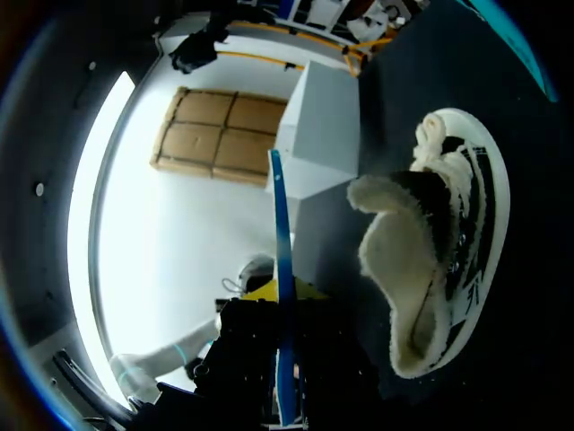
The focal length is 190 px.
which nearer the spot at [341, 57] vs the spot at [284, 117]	The spot at [284, 117]
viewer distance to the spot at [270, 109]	1.45 metres
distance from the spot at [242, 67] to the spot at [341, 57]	1.06 metres
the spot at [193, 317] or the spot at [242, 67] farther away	The spot at [242, 67]
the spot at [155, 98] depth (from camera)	1.39 metres
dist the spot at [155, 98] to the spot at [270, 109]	1.31 metres
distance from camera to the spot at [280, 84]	1.57 metres
